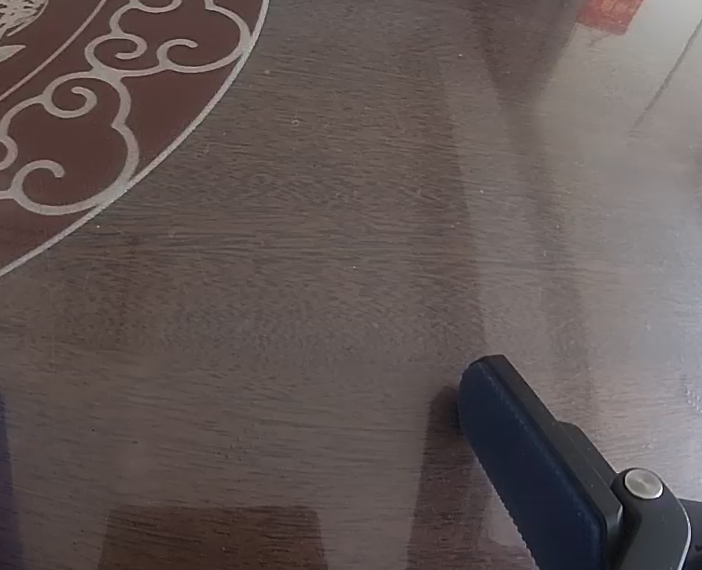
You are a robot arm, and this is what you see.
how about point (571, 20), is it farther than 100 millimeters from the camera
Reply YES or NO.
YES
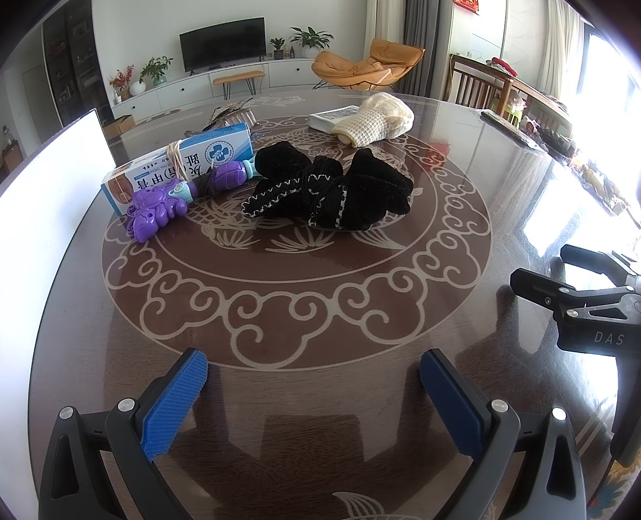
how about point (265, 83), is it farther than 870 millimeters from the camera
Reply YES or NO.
YES
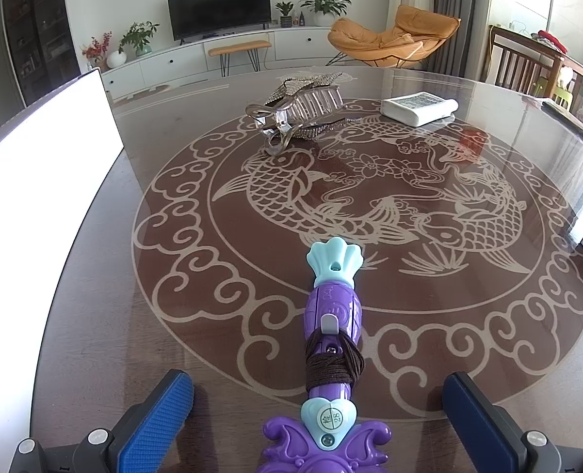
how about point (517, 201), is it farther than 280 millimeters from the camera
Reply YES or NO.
NO
